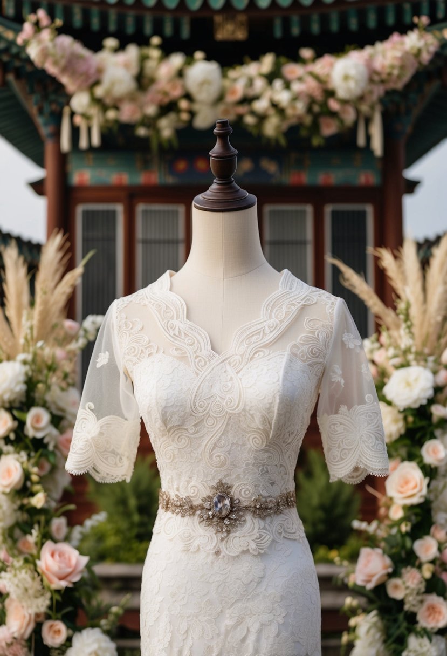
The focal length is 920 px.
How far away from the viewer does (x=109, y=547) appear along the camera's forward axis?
5176 mm

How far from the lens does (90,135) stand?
618cm

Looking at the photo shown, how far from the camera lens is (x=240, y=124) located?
5844 millimetres

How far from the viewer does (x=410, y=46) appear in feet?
17.3

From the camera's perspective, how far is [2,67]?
5633 mm

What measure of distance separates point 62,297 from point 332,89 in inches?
104

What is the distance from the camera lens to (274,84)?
5.52 meters

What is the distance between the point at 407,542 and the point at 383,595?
232 mm

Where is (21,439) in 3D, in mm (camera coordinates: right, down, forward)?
(-794, 437, 3609)

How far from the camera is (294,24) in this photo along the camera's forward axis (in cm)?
555

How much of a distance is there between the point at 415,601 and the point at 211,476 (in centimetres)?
171

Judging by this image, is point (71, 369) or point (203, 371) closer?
point (203, 371)

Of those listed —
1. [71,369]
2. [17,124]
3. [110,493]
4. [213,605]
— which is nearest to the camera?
[213,605]

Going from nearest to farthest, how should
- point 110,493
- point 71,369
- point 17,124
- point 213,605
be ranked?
point 213,605 → point 71,369 → point 110,493 → point 17,124

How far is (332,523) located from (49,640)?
2295 mm

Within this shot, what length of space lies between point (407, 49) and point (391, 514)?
113 inches

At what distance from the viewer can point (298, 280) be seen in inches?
95.6

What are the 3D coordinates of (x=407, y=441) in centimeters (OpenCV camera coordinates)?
(73, 45, 364)

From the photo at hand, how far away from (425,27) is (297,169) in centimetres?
122

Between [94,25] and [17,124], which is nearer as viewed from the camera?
[94,25]

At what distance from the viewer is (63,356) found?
3.69m

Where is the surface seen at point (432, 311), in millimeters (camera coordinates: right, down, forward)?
(834, -66, 3674)
